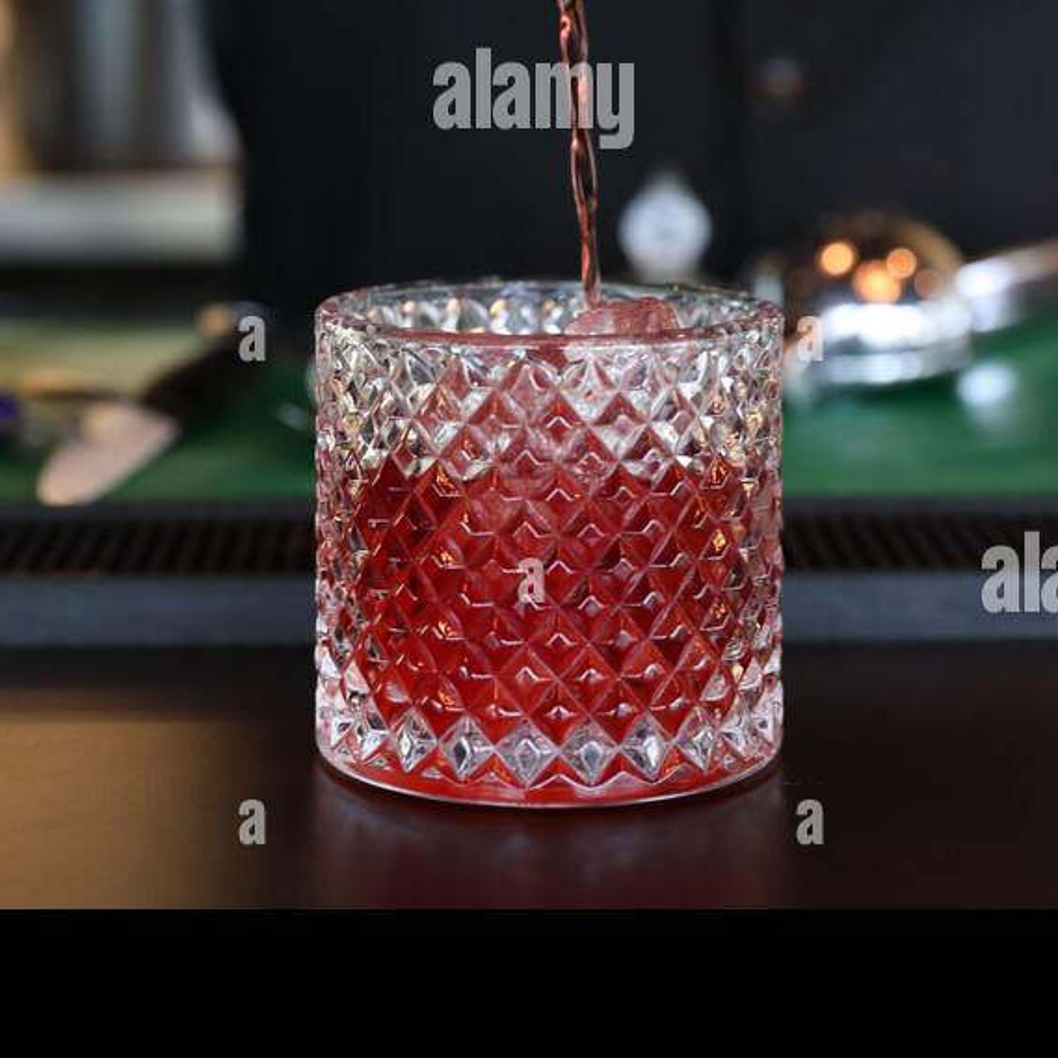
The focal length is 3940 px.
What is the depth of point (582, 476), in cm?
78.1
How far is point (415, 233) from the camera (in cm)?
135.9
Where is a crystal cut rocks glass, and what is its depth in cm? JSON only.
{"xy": [543, 545], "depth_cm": 78.2}
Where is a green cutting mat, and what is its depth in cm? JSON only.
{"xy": [895, 441], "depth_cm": 99.8}
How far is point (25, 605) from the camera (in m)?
0.855
